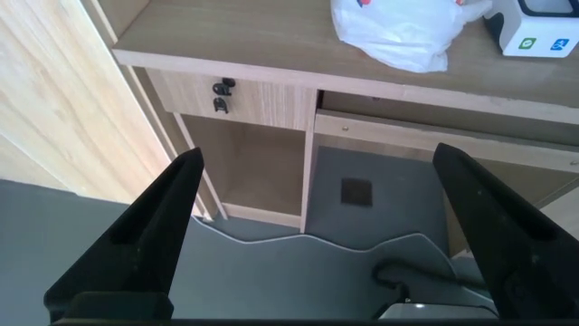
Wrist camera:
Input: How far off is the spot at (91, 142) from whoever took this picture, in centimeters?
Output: 68.6 cm.
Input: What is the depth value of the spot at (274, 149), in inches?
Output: 38.7 in.
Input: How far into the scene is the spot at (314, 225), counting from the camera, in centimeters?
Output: 96.8 cm.
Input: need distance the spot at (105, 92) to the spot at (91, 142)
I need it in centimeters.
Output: 22.6 cm.
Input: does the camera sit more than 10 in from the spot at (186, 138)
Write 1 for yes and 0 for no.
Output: 1
